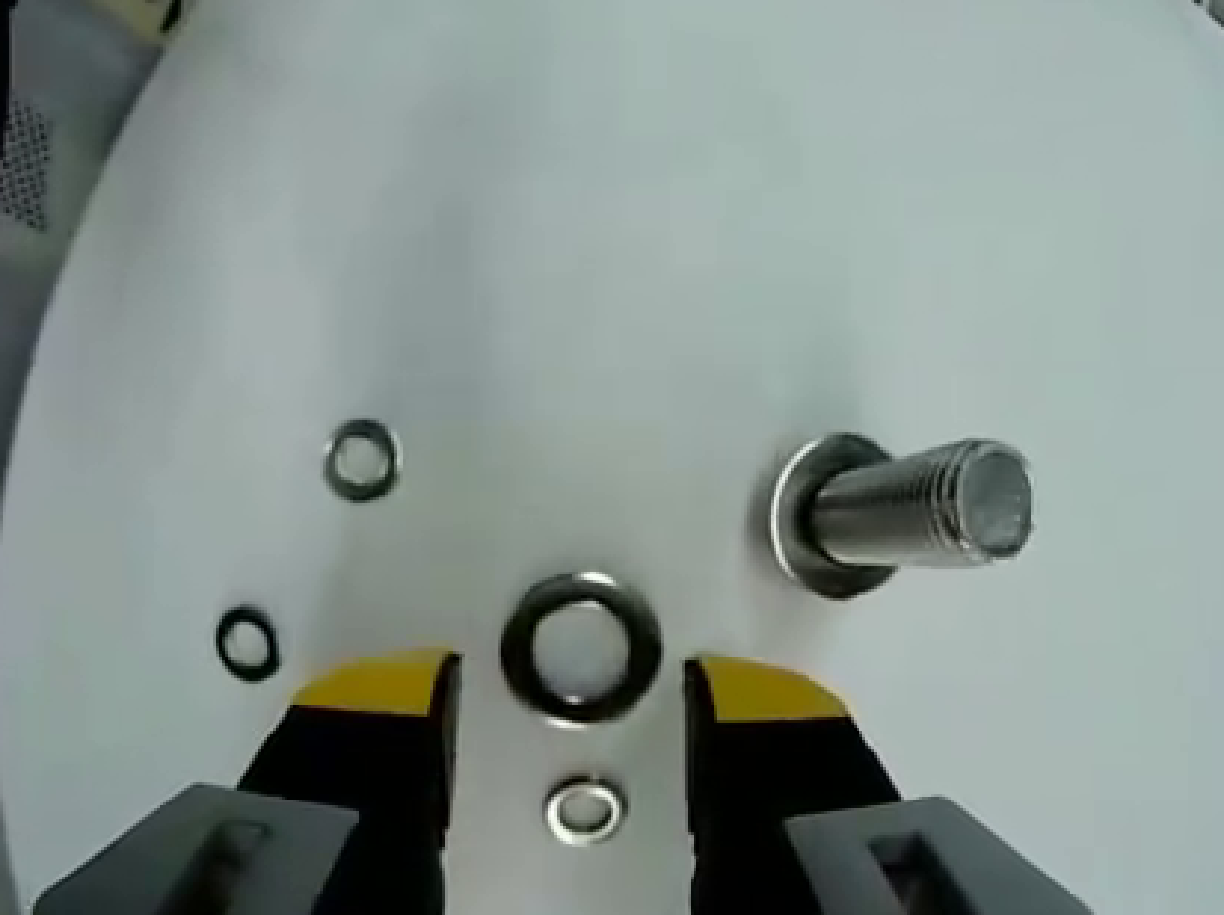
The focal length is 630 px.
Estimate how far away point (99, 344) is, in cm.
15.1
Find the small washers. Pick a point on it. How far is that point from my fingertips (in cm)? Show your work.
Where the fingertips would meet: pixel (566, 674), depth ≈ 12.5 cm
Small washers: pixel (360, 457), depth ≈ 14.2 cm
Ahead = object depth − fingertip depth = 14.2 − 12.5 = 1.7 cm
Right of the fingertips ≈ -4.8 cm
Down from the fingertips ≈ -4.5 cm
Straight-line distance = √(ahead² + right² + down²) = √(1.7² + (-4.8)² + (-4.5)²) = 6.8 cm
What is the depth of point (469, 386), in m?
0.145
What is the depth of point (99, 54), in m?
0.159
